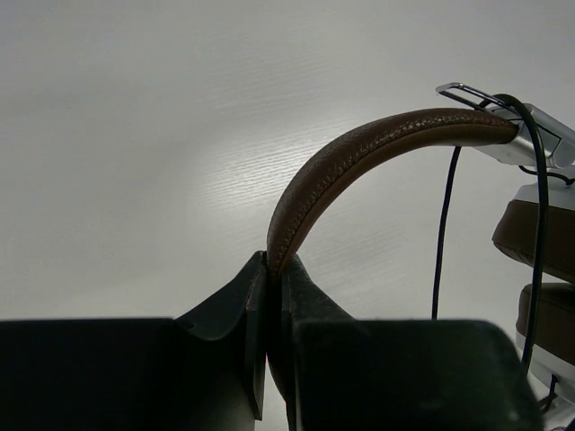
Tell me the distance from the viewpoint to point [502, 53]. 0.43 m
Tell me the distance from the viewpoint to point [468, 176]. 0.39 m
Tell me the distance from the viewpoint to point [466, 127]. 0.12 m
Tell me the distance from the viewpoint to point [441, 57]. 0.41 m
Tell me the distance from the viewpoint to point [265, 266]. 0.12 m
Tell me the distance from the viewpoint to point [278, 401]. 0.31 m
